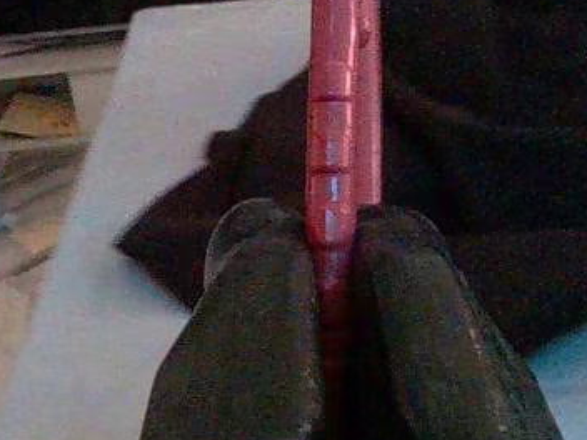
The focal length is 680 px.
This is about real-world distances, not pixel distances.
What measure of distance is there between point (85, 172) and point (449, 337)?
36.3 cm

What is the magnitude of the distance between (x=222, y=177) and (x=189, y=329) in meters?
0.273

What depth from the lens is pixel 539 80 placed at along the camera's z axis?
1.053 feet

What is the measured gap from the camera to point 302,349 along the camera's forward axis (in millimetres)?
64

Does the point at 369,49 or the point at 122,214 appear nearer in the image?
the point at 369,49

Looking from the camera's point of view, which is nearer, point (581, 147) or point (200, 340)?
point (200, 340)

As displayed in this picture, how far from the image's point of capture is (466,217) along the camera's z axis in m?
0.285

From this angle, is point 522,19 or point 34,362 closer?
point 34,362

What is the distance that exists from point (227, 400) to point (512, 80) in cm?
29.8

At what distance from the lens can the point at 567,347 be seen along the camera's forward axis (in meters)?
0.256

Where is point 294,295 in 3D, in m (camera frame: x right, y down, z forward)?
(0.000, 0.008, 0.069)

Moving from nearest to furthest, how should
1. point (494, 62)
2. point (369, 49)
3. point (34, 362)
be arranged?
point (369, 49), point (34, 362), point (494, 62)

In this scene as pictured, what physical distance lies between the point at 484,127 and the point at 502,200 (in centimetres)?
3.5

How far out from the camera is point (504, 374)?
63mm

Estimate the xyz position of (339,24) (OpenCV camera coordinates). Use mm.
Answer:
(6, -27, 91)

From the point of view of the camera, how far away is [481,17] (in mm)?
351

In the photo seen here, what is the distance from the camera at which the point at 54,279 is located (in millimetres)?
306

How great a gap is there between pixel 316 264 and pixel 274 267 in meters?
0.010

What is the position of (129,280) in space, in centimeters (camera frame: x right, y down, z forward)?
(-7.4, 2.7, 30.4)

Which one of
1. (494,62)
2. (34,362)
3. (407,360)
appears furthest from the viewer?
(494,62)

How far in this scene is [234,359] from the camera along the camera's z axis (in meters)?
0.064

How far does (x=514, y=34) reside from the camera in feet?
1.153

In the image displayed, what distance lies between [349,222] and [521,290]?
171 mm
